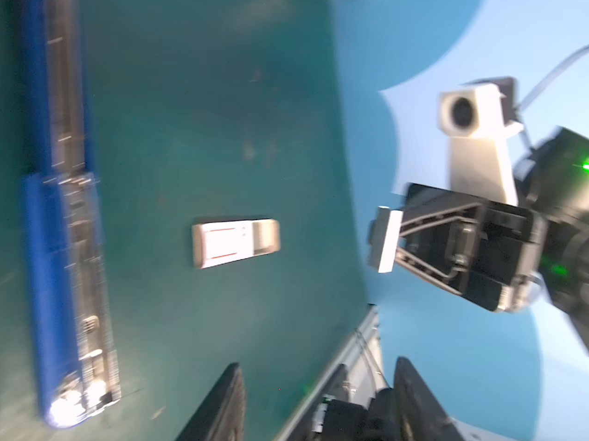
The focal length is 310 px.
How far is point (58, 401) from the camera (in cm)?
19.2
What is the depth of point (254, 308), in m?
0.369
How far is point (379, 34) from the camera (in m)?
0.649
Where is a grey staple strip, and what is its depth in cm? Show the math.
Location: (385, 240)
Opposite edges: (377, 271), (389, 208)
Apparent size = √((389 - 377)² + (271 - 208)²) = 64 px
Physical size ≈ 3.6 cm
Distance = focal length · physical size / apparent size = 310 · 3.6 / 64 = 17.4 cm
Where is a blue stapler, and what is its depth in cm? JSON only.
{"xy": [58, 185], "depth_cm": 18.8}
